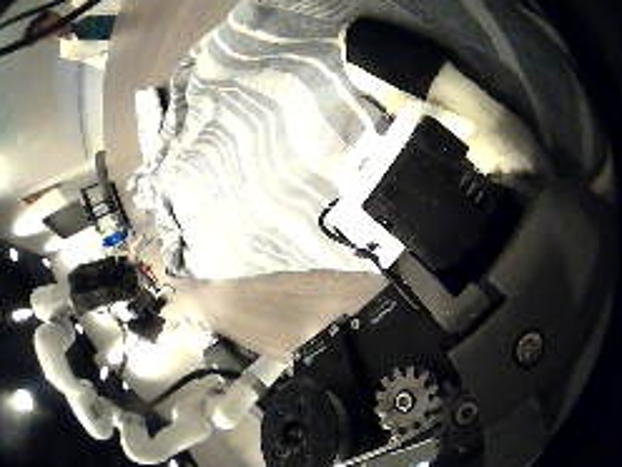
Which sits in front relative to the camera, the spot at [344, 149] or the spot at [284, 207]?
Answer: The spot at [344, 149].
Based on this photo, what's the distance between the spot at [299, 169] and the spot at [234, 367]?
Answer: 83.0 inches.
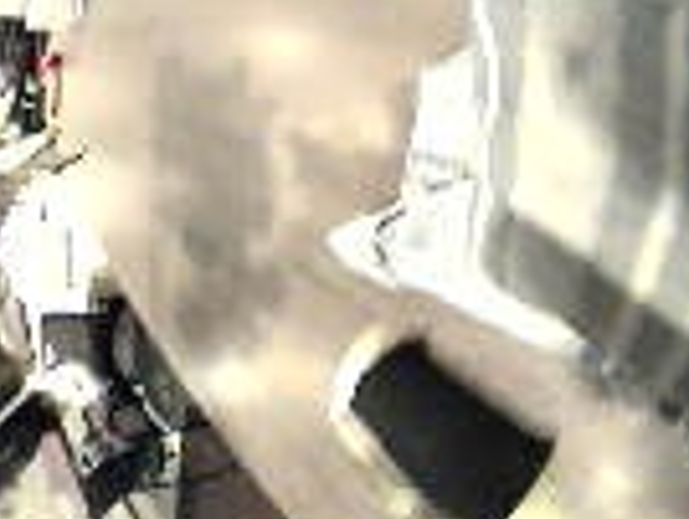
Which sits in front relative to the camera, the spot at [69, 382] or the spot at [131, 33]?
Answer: The spot at [69, 382].
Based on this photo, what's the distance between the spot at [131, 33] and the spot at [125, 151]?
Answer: 6.8 inches.
